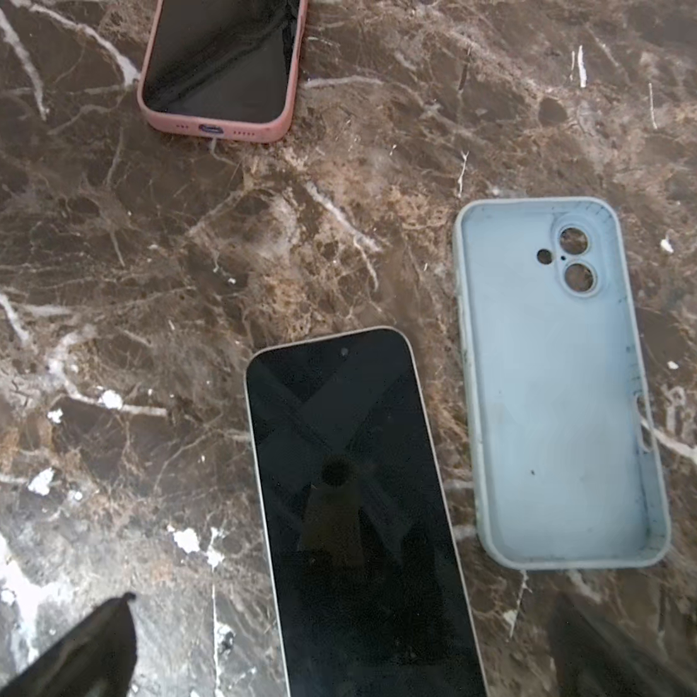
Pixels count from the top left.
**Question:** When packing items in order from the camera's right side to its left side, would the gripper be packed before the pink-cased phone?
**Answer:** yes

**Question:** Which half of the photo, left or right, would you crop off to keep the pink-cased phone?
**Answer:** right

